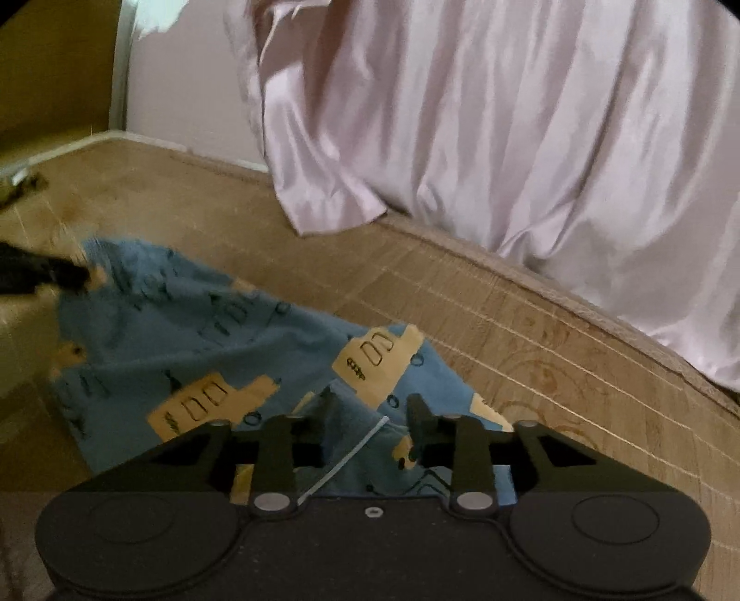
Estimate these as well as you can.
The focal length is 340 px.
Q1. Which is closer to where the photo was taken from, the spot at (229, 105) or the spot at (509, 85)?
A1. spot at (509, 85)

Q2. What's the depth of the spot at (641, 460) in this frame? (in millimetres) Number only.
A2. 192

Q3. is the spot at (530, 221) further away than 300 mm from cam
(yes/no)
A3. yes

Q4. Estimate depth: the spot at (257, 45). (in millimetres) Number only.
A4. 286

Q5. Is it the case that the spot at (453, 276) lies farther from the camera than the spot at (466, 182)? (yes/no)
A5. no

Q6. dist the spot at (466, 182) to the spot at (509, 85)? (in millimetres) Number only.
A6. 148

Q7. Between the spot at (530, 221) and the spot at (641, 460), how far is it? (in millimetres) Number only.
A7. 315

